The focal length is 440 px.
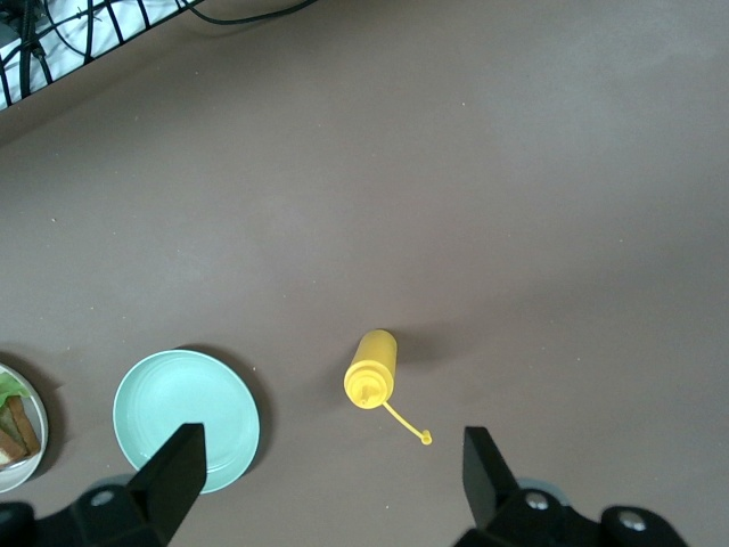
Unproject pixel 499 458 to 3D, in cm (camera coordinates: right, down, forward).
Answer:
(3.8, 5.3, 12.6)

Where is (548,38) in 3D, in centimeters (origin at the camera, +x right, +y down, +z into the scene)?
(20.5, -26.9, 49.5)

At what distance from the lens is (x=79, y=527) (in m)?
0.095

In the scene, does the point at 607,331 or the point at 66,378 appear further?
the point at 66,378

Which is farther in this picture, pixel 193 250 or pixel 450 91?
pixel 193 250

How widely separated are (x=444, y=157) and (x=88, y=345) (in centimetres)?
53.2

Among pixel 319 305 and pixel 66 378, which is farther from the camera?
pixel 66 378

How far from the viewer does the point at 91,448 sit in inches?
24.19

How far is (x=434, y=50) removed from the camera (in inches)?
19.97

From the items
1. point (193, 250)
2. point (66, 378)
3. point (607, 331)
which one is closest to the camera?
point (607, 331)

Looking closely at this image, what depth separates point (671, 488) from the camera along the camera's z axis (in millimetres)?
546

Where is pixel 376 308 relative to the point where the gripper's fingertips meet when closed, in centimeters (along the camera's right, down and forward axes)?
(2.2, -1.9, 38.8)

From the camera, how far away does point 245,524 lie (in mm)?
607

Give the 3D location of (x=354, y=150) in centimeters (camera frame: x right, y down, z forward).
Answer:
(-1.5, -14.9, 53.0)

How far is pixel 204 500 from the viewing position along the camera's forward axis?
23.95 inches

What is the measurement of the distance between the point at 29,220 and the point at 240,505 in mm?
479

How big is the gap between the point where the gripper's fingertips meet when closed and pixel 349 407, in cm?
42.3

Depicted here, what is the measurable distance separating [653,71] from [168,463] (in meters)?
0.596

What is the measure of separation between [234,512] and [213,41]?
616 mm

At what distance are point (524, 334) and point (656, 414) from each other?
190 mm

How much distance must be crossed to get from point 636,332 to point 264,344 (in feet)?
1.504

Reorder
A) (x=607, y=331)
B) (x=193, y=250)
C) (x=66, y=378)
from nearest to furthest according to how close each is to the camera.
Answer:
(x=607, y=331)
(x=193, y=250)
(x=66, y=378)

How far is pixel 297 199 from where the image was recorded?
0.544 m

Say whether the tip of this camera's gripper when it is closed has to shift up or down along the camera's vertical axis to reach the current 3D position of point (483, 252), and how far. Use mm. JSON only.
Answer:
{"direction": "up", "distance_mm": 87}

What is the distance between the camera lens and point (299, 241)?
21.66 inches

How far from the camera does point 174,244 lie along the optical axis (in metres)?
0.566

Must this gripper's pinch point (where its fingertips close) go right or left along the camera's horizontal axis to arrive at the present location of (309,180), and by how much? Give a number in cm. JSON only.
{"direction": "left", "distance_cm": 6.0}
